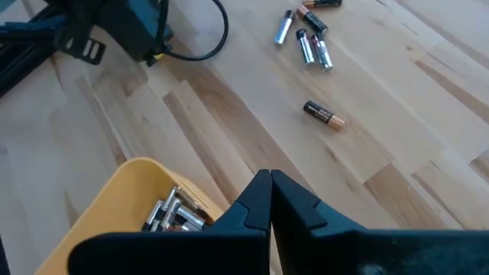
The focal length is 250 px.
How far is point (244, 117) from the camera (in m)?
0.32
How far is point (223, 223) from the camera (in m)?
0.06
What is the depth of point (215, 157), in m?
0.31
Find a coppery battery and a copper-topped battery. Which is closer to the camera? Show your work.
Coppery battery: pixel (313, 109), depth: about 28.5 cm
Copper-topped battery: pixel (306, 15), depth: about 31.7 cm
Compare the depths: 28.5 < 31.7
Closer to the camera: coppery battery
